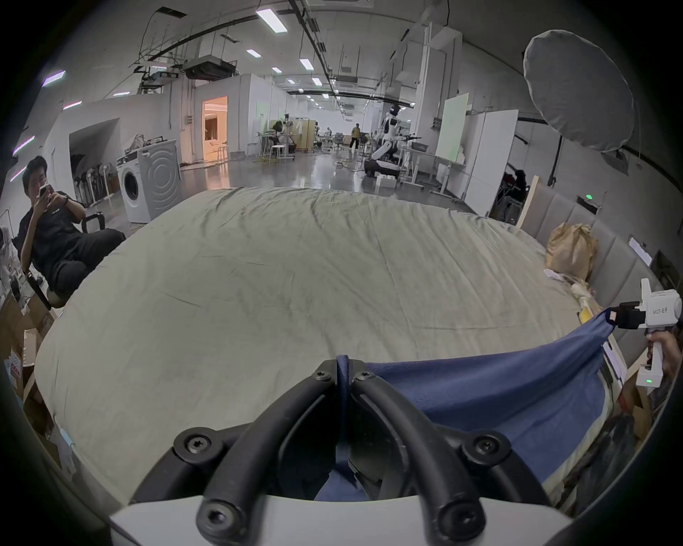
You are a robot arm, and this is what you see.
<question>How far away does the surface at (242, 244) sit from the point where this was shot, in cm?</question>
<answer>46.8</answer>
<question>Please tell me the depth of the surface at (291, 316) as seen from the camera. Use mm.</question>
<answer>317</answer>
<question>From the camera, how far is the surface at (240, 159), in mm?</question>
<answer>4991</answer>
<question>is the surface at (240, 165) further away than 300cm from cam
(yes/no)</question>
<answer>Yes</answer>
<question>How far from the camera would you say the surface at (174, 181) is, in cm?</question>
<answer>163.9</answer>
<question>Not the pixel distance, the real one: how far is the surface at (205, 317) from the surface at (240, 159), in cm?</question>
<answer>652.6</answer>
